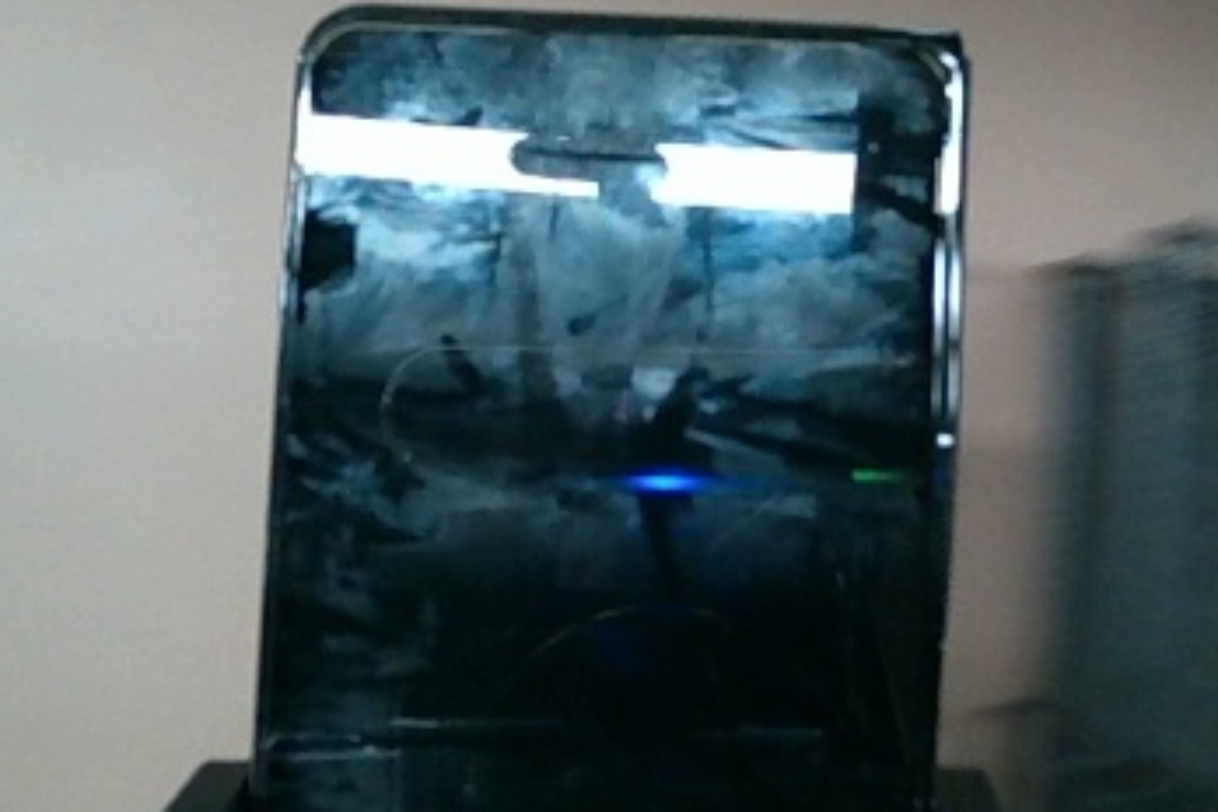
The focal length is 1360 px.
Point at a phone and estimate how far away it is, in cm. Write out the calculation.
Location: (624, 295)
Edges: (268, 579), (943, 613)
Size in pixels = √((943 - 268)² + (613 - 579)²) = 676 px
Actual size ≈ 7.0 cm
Depth = focal length · actual size / size in pixels = 1360 · 7.0 / 676 = 14.1 cm
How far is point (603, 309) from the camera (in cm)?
14.1
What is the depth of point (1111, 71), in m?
0.426
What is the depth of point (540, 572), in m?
0.139
